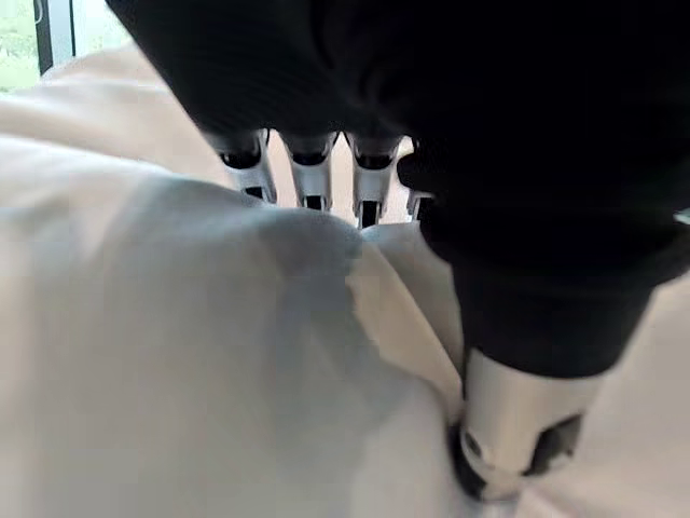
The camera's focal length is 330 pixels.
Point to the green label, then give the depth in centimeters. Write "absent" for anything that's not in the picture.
absent
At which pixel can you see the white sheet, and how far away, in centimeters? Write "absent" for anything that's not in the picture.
x=217, y=357, 9.2 cm
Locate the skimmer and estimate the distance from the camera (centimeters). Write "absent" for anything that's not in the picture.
absent
